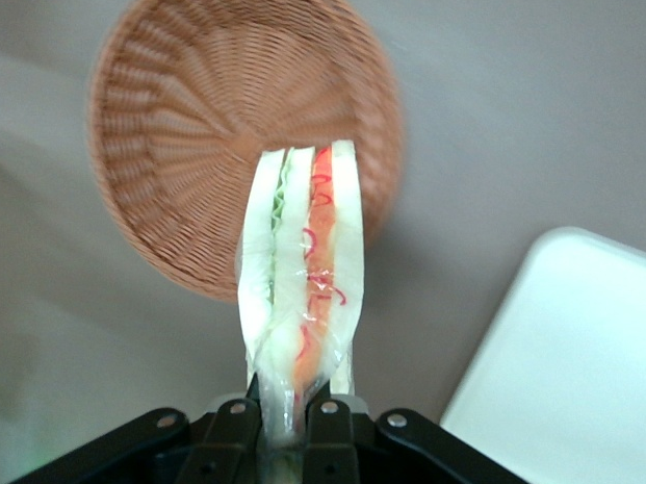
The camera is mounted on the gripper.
- measured distance pixel [363, 97] to the tray at pixel [574, 386]: 34.5cm
- the wrapped wedge depth (from camera): 15.0cm
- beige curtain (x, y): beige curtain not visible
